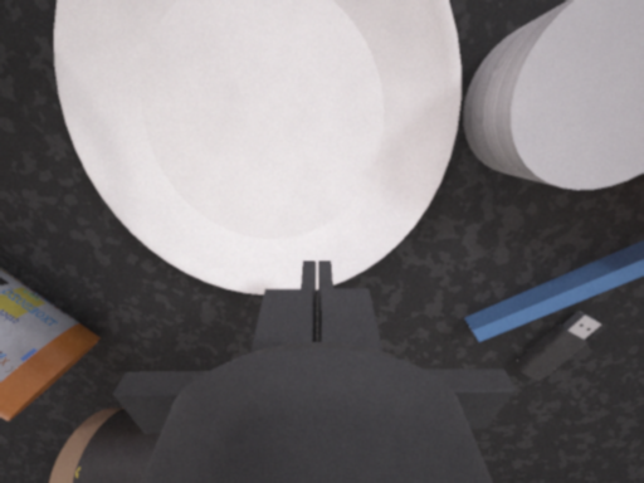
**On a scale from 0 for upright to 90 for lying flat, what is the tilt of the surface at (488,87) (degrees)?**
0

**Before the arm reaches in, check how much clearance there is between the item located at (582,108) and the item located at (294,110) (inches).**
0.3

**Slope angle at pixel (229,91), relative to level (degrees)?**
0

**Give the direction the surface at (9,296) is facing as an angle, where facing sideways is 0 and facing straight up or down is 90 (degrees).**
11

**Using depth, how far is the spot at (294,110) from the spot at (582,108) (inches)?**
4.0

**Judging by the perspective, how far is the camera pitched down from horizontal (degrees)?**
68

